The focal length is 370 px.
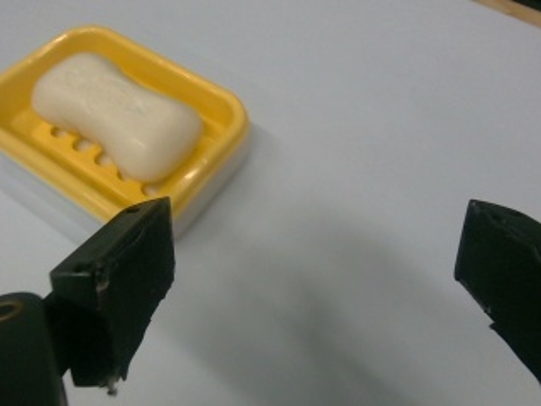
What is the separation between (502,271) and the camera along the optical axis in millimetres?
77

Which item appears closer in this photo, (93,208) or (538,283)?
(538,283)

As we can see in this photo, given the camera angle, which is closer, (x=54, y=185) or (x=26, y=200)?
(x=54, y=185)

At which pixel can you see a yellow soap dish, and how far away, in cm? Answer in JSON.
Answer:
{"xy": [212, 166], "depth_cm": 18.2}

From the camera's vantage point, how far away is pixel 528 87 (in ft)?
0.887

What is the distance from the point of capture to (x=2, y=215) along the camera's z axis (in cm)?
20.1

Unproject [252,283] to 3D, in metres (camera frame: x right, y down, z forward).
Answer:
(-0.009, 0.041, 0.189)

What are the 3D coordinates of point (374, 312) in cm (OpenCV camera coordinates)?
(5.3, 5.5, 18.5)

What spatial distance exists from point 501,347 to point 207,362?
144mm

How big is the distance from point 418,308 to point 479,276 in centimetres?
11.3

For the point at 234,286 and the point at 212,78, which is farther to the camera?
the point at 212,78

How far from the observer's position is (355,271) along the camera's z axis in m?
0.195

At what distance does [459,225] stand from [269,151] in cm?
12.1

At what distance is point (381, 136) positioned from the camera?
9.45 inches

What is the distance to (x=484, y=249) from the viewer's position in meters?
0.082

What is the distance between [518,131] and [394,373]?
18.8cm

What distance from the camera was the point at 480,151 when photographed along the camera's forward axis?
23.9cm

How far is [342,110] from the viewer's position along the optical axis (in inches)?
9.81
